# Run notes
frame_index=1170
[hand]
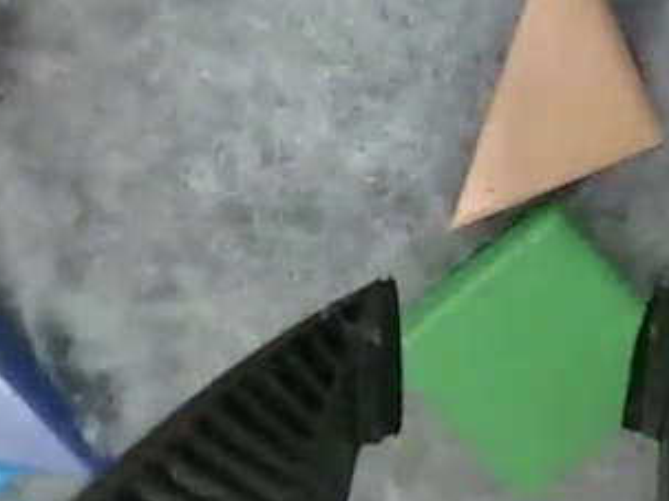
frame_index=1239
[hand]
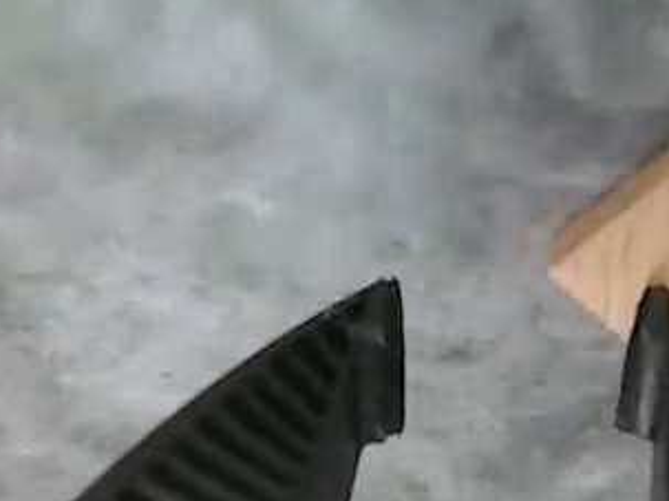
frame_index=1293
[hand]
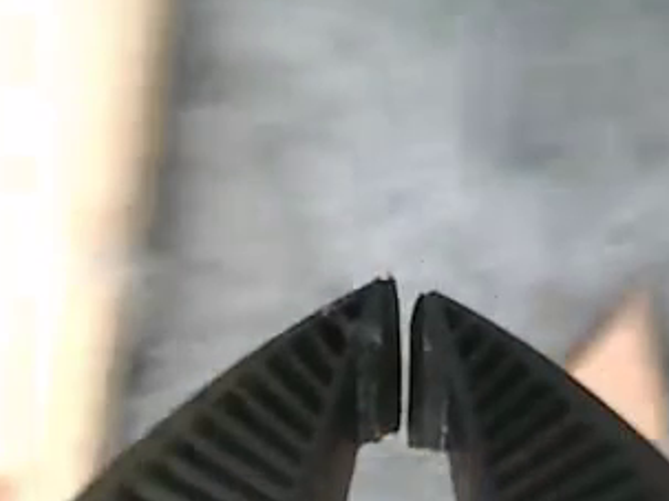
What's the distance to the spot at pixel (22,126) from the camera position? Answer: approx. 0.143 m
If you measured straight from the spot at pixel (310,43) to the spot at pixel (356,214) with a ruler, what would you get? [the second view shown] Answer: approx. 0.024 m
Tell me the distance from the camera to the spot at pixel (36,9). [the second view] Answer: approx. 0.118 m
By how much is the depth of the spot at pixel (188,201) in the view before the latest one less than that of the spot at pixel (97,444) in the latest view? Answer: 0.049 m
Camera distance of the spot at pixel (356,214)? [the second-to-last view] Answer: approx. 0.127 m
